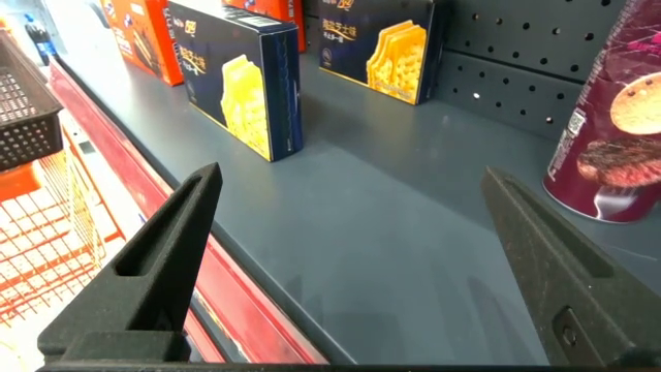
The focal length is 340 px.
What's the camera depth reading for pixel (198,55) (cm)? around 29.5 centimeters
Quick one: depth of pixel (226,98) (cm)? around 29.1 centimeters
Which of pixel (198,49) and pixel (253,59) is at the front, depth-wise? pixel (253,59)
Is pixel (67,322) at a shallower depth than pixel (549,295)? yes
